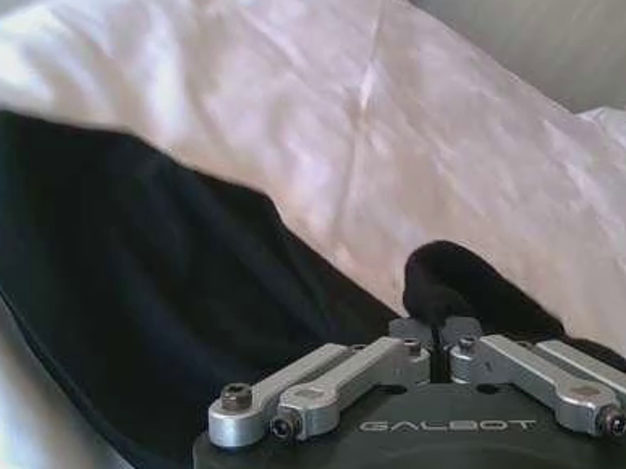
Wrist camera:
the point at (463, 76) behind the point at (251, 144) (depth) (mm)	550
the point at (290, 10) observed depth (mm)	855
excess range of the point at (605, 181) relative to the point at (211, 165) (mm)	537
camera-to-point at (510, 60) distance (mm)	3434
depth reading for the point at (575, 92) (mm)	3483
